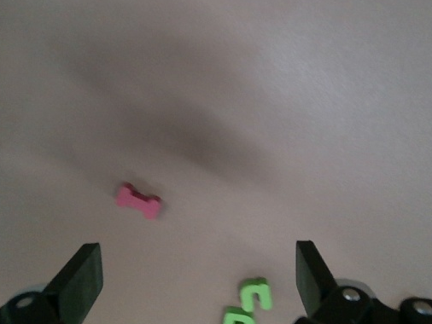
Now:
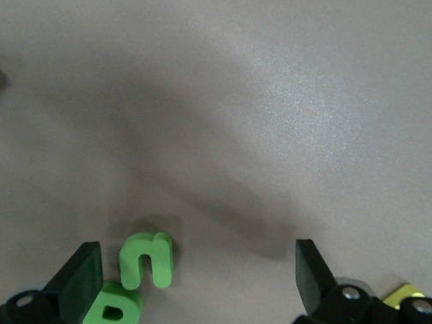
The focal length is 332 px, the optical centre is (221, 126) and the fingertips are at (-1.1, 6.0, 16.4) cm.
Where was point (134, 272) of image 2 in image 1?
[249, 302]
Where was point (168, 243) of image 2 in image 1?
[267, 285]
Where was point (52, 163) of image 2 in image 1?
[192, 246]
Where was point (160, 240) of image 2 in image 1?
[263, 284]
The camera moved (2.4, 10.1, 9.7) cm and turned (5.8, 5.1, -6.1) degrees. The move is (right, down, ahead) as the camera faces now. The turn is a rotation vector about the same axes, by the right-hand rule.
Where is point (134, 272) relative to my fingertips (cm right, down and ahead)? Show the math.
Same point in image 1: (249, 302)
Lens distortion: small
Without the rotation = (249, 302) rotated by (-5.8, -5.1, 6.1) degrees = (198, 348)
Parallax in y = 348 - 272 = 76 px
Pixels from centre = 348 - 126 = 222 px
Depth = (focal length * move down - pixels from centre * move ahead) / parallax = (332 * 10.1 - 222 * 9.7) / 76 = (3353.2 - 2153.4) / 76 = 1199.8 / 76 = 15.8 cm
Right of the camera = (x - centre x) * depth / focal length = (134 - 221) * 15.8 / 332 = -4.1 cm
Down from the camera = (y - centre y) * depth / focal length = (272 - 126) * 15.8 / 332 = 6.9 cm
From the fingertips = (right, down, depth) - fingertips = (-4.1, 6.9, 15.8) - (-1.1, 6.0, 16.4) = (-3.0, 0.9, -0.6) cm
Would closing now pinch that exact spot? maybe
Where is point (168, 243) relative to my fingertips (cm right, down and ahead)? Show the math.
Same point in image 1: (267, 285)
Lens distortion: small
Without the rotation = (267, 285) rotated by (-5.8, -5.1, 6.1) degrees = (219, 330)
Parallax in y = 330 - 243 = 87 px
Pixels from centre = 330 - 126 = 204 px
Depth = (focal length * move down - pixels from centre * move ahead) / parallax = (332 * 10.1 - 204 * 9.7) / 87 = (3353.2 - 1978.8) / 87 = 1374.4 / 87 = 15.8 cm
Right of the camera = (x - centre x) * depth / focal length = (168 - 221) * 15.8 / 332 = -2.5 cm
Down from the camera = (y - centre y) * depth / focal length = (243 - 126) * 15.8 / 332 = 5.6 cm
From the fingertips = (right, down, depth) - fingertips = (-2.5, 5.6, 15.8) - (-1.1, 6.0, 16.4) = (-1.4, -0.4, -0.6) cm
Would closing now pinch that exact spot? yes
